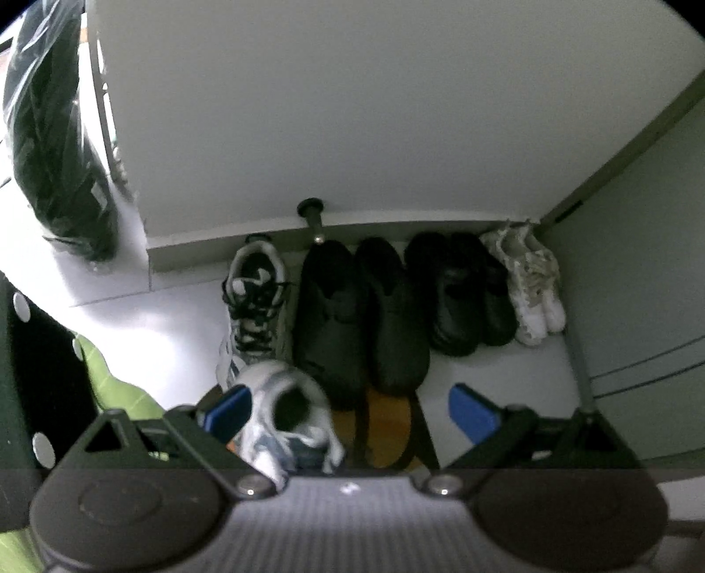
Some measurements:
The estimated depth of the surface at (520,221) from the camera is 702 millimetres.
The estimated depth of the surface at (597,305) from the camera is 659 millimetres.
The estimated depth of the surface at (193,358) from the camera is 453 millimetres.
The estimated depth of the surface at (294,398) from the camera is 322 millimetres.
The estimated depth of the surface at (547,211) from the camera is 729 millimetres.
